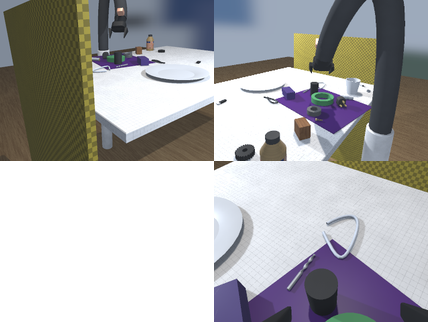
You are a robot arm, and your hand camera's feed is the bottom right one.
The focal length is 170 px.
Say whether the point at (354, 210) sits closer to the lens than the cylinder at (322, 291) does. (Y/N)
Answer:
N
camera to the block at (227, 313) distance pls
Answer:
Looks like 22.5 centimeters.
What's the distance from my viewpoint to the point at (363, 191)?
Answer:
I'd estimate 45.2 centimeters.
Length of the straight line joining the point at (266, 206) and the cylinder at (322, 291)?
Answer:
Approximately 30.0 centimeters.
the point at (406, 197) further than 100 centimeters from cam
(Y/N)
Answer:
N
